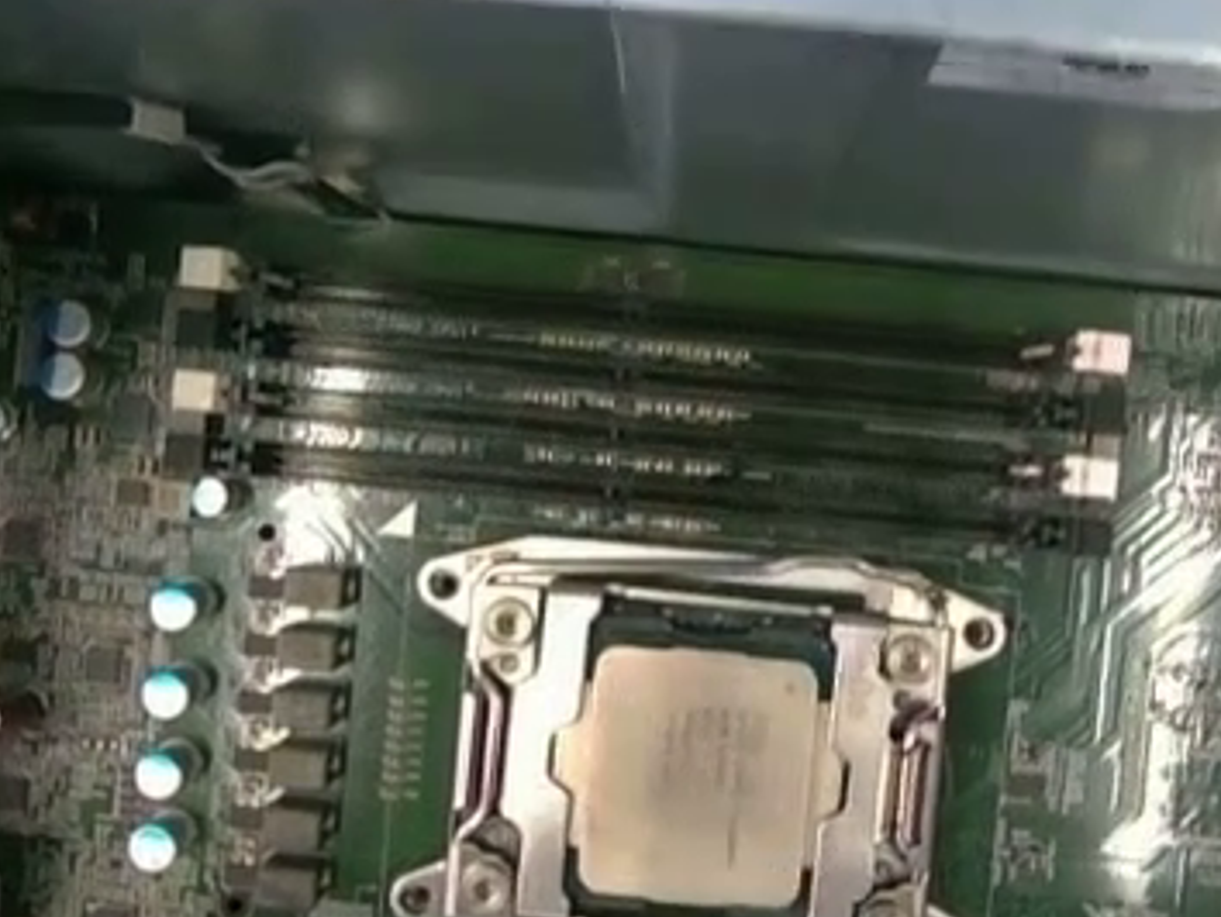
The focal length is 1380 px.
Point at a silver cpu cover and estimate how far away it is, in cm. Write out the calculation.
Location: (701, 729)
Endpoints: (461, 746), (935, 784)
Apparent size = √((935 − 461)² + (784 − 746)²) = 476 px
Physical size ≈ 8.2 cm
Distance from the camera = focal length × physical size / apparent size = 1380 × 8.2 / 476 = 23.8 cm
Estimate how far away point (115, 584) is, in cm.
23.9
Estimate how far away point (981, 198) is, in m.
0.189
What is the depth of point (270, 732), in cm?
24.0
